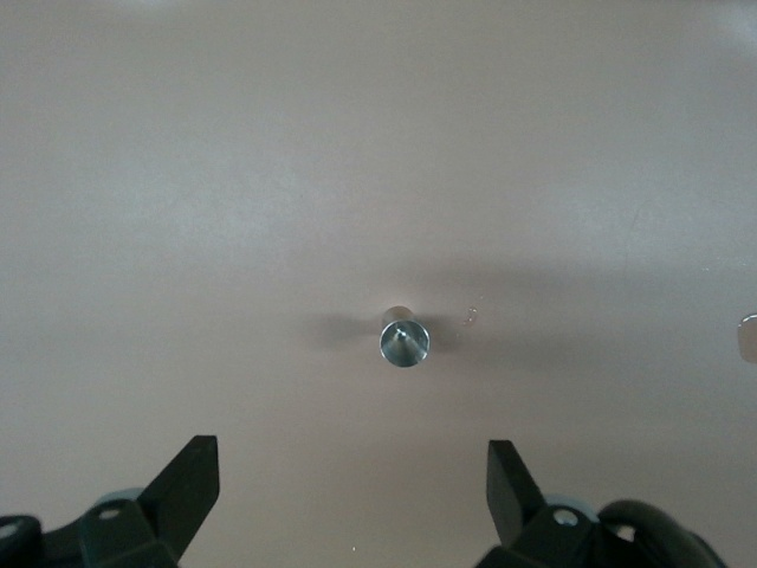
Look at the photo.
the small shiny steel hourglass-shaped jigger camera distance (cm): 44.9
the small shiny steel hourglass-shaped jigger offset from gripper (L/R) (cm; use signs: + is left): -3.0
